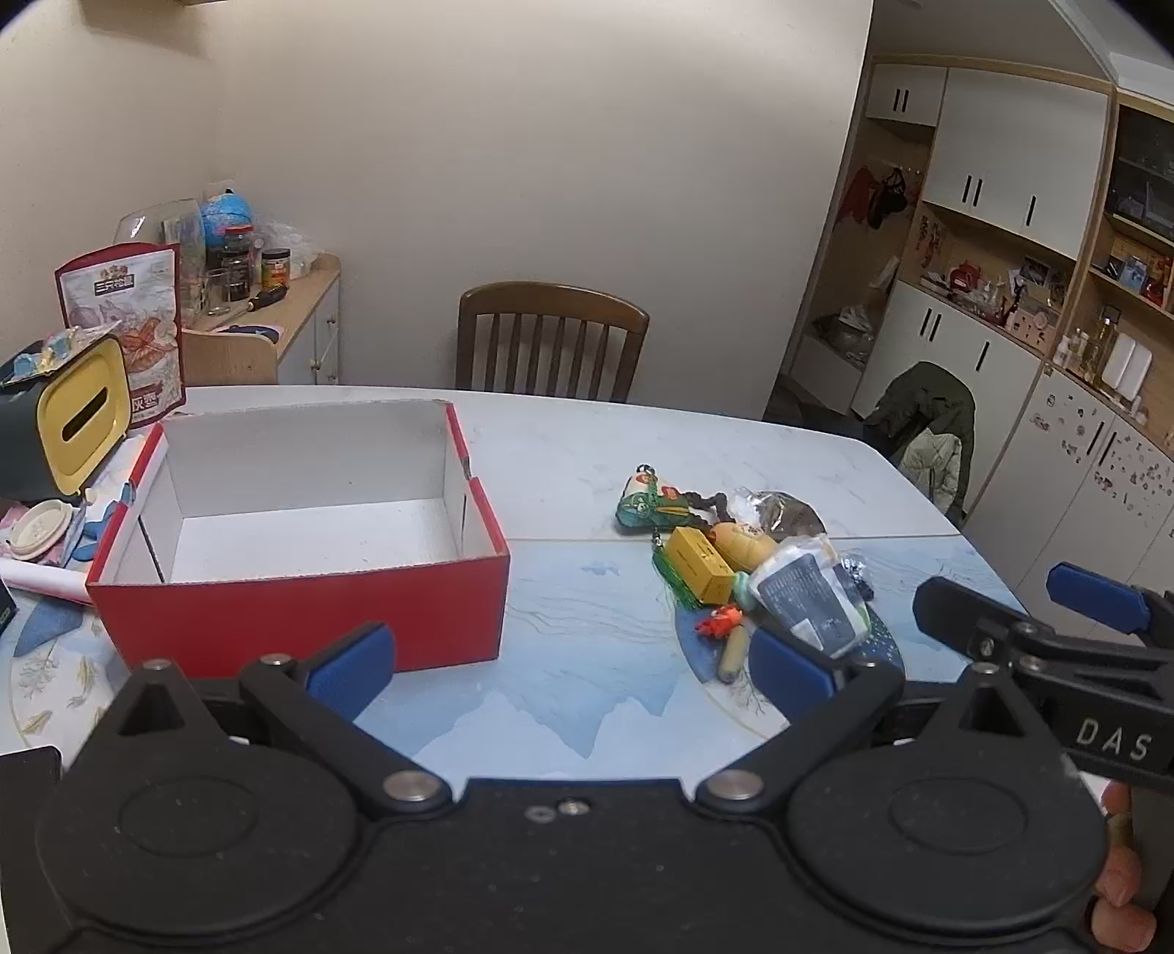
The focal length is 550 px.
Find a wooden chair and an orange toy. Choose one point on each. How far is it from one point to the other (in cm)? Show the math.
Wooden chair: pixel (551, 342), depth ≈ 130.3 cm
Orange toy: pixel (717, 624), depth ≈ 43.4 cm
Offset in the image plane ≈ 52.2 cm
Depth offset = 130.3 − 43.4 = 86.9 cm
Straight-line distance = √(offset in the image plane² + depth offset²) = √(52.2² + 86.9²) = 101.4 cm
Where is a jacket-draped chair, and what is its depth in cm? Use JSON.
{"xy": [929, 434], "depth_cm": 142.4}
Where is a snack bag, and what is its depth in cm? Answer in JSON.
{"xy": [125, 331], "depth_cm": 46.3}
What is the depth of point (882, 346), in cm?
245.8
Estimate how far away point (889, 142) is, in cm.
236.1
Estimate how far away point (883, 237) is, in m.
2.552
